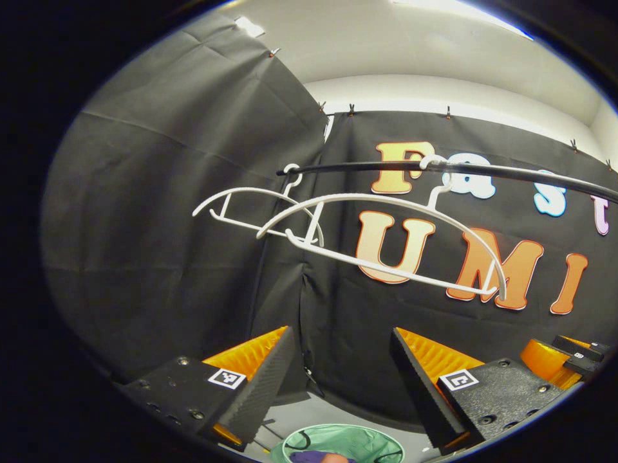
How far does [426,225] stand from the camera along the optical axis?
25.94 inches

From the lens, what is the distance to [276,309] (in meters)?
0.890

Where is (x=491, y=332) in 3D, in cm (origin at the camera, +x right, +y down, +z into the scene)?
(62.6, 41.9, 42.6)

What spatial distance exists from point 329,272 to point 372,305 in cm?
27.0

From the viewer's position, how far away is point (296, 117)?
811 mm

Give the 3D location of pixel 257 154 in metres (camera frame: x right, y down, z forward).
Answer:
(-0.199, -0.315, 0.691)

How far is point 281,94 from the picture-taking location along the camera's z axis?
68.9 centimetres

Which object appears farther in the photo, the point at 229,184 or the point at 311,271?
the point at 311,271

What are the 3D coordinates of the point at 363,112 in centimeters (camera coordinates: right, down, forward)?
(26.6, -75.7, 93.5)

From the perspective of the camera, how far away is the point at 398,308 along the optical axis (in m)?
0.687

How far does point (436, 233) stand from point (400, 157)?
41.6 cm

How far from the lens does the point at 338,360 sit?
32.46 inches

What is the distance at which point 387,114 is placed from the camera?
856 millimetres

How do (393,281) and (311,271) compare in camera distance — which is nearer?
(393,281)

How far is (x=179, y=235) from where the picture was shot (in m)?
0.496

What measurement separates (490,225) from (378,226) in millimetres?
446

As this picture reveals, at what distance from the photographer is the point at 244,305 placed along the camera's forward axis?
2.422ft

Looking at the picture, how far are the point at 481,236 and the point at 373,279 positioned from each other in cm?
46.2

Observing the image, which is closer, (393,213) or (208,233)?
(208,233)

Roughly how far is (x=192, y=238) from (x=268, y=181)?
1.256 ft

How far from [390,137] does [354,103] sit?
1.389 feet
